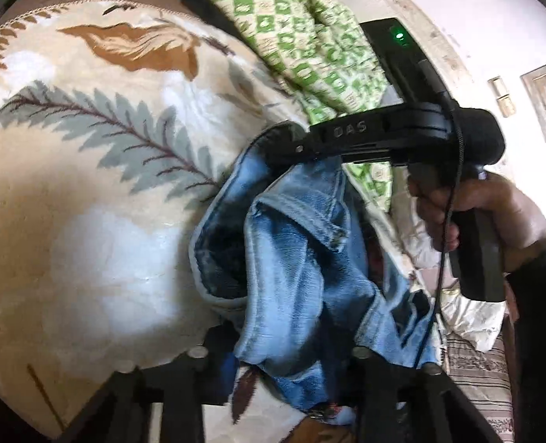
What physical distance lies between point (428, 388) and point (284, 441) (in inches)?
4.35

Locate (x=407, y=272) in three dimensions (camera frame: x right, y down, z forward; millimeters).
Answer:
(331, 119, 516)

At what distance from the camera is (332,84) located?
0.386m

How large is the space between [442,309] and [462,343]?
17.5 cm

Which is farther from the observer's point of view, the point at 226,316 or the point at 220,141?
the point at 220,141

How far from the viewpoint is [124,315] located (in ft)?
0.285

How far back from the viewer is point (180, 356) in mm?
76

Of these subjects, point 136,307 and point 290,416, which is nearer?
point 136,307

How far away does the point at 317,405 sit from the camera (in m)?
0.116

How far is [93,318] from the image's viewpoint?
0.249ft

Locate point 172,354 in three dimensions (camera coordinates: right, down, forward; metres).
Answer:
(-0.048, 0.061, 0.094)

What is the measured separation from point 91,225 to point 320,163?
14.8cm

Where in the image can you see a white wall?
(493, 27)

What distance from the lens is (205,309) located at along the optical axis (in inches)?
4.65

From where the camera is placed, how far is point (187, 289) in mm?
116

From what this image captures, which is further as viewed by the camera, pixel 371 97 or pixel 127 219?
pixel 371 97

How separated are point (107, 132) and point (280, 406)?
0.656 feet

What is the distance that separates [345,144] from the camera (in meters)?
0.129
